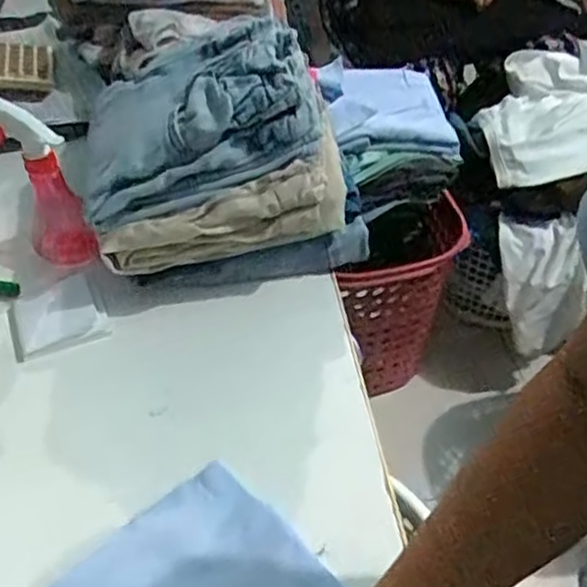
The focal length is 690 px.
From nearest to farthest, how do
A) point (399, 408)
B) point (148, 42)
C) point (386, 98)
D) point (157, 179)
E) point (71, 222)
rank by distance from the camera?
1. point (157, 179)
2. point (71, 222)
3. point (148, 42)
4. point (386, 98)
5. point (399, 408)

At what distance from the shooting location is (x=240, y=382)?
0.656m

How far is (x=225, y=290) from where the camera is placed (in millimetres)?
700

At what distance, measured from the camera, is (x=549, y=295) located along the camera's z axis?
1276 millimetres

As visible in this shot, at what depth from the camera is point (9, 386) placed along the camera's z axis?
638 mm

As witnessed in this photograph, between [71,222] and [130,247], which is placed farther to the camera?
[71,222]

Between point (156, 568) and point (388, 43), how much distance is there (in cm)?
123.8

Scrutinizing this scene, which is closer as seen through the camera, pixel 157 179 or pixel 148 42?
pixel 157 179

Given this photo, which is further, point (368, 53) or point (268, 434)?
point (368, 53)

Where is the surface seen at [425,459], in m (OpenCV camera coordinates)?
(0.262, 0.329, 1.379)

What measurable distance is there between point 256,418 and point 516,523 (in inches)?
12.40

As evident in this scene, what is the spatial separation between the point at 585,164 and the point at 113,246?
0.968m

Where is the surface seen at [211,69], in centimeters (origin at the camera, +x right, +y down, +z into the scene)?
(-7.5, -20.2, 62.9)

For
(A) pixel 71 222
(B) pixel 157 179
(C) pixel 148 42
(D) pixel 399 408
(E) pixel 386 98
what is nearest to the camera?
(B) pixel 157 179

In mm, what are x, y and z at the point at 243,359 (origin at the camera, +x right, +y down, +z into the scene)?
(-48, 63, 666)

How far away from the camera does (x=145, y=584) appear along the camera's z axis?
0.490 m

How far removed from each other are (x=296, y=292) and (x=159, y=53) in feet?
1.117

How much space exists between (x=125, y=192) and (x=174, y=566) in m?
0.323

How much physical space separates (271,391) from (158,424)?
0.109 metres

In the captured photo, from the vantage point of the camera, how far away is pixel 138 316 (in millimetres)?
681

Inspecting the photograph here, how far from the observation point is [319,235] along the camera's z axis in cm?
68.6

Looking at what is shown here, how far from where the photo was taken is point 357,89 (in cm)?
112.8

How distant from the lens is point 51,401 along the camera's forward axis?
62.8 centimetres
